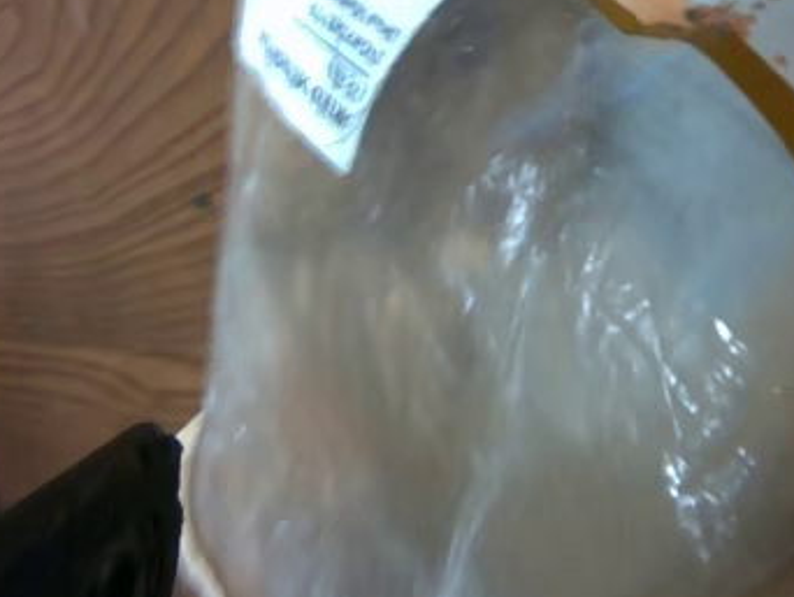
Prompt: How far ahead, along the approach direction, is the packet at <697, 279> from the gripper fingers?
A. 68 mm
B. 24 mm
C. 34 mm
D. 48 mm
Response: C. 34 mm

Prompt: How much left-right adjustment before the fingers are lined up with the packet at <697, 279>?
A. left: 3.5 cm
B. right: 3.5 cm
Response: B. right: 3.5 cm

